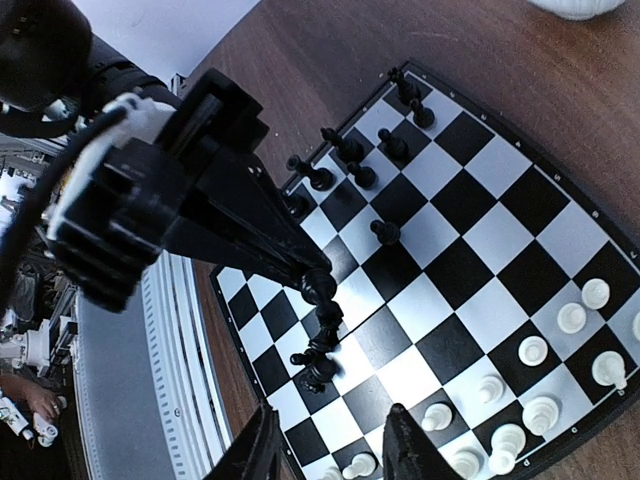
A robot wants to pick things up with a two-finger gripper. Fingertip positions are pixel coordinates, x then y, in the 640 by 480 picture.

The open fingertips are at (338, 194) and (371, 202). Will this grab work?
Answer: No

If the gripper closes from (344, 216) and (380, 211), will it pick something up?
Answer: No

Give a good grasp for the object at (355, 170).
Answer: [[346, 172], [380, 178]]

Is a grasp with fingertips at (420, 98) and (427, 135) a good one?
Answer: Yes

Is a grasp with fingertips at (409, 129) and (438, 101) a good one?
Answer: Yes

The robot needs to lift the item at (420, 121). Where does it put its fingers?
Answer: [[406, 127], [440, 105]]

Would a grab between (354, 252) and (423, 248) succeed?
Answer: No

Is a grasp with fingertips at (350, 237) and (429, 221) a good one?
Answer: Yes

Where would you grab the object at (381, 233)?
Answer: [[364, 238], [412, 227]]

